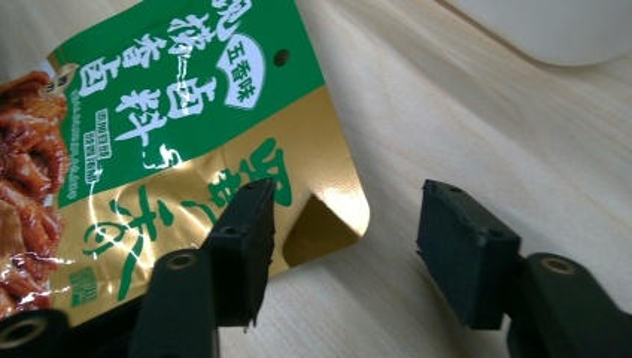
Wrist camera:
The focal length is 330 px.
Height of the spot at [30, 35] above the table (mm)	0
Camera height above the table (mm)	122
